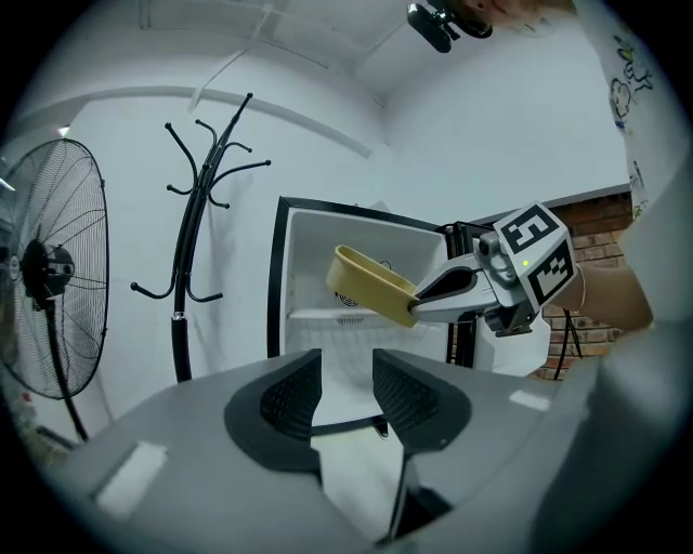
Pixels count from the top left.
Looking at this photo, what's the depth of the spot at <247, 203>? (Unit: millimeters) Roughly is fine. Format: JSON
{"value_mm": 639}
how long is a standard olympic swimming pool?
an olympic pool is 50 metres long.
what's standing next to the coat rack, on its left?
a black fan
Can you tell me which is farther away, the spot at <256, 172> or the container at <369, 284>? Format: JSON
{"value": "spot at <256, 172>"}
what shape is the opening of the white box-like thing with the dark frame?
it's roughly rectangular.
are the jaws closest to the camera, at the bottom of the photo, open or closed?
they're open, with a gap between them.
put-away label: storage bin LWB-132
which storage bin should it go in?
bin LWB-132
